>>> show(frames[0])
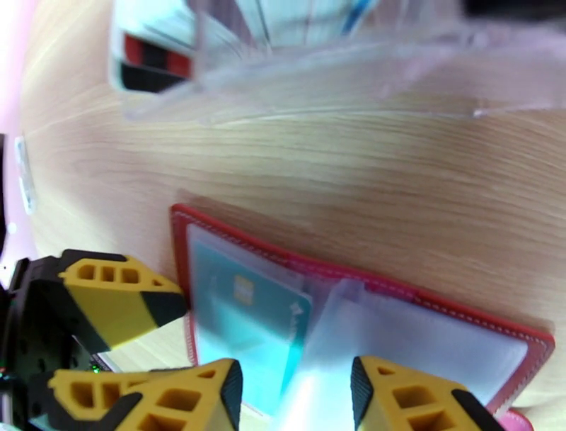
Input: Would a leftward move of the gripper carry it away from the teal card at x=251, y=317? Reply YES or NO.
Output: NO.
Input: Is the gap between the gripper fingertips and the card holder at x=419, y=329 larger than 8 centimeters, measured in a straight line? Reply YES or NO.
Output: NO.
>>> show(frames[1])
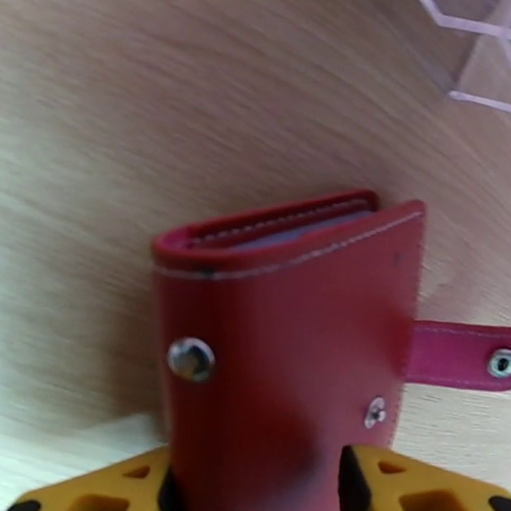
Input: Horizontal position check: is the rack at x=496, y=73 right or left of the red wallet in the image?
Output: Right.
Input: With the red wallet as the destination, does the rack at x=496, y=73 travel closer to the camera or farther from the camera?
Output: Closer.
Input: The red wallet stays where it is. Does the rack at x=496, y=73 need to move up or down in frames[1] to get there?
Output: Down.
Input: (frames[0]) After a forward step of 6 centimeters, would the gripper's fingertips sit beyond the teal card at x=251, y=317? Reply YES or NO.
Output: YES.
